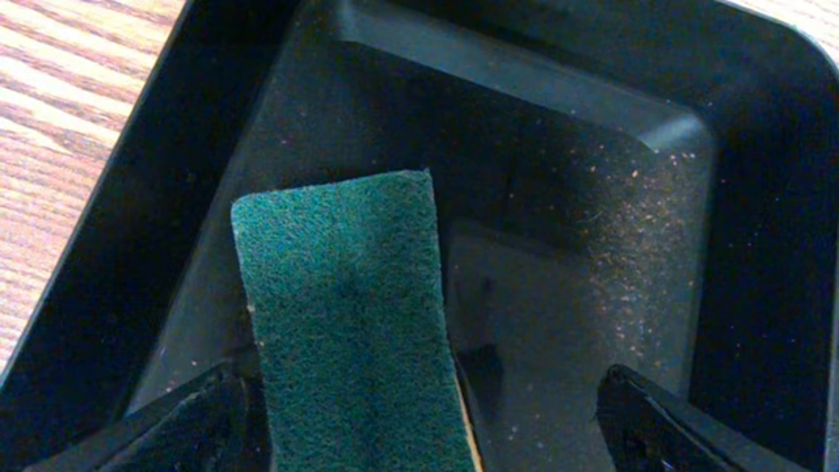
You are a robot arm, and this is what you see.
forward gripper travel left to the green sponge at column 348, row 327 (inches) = 1
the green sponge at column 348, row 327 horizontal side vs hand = left
